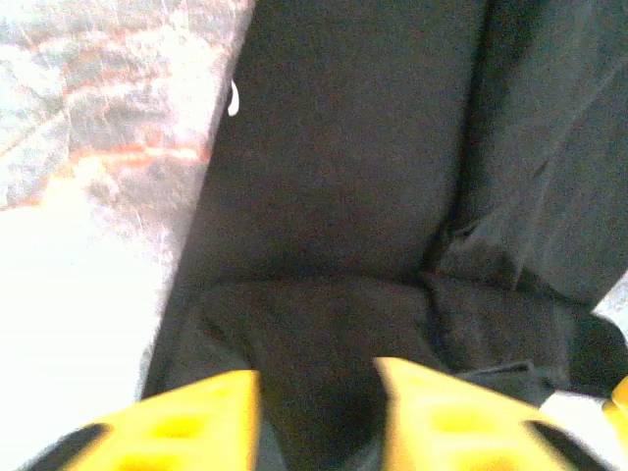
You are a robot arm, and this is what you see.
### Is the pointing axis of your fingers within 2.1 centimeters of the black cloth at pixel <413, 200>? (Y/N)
N

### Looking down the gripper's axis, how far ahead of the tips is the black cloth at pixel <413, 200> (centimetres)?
7.2

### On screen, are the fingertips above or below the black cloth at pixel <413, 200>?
below

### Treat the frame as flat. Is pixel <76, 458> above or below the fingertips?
below

